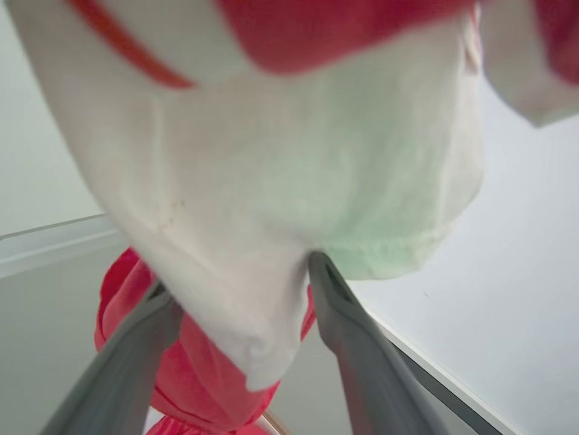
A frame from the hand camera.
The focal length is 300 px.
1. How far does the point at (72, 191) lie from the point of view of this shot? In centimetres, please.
About 59.8 centimetres
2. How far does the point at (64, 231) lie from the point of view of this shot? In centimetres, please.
About 61.6 centimetres
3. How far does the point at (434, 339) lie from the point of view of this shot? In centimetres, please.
About 65.5 centimetres
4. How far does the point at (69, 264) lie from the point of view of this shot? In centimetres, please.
About 57.8 centimetres
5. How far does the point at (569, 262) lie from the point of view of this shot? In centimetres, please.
About 47.9 centimetres
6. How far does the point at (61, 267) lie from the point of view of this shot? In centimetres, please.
About 56.2 centimetres
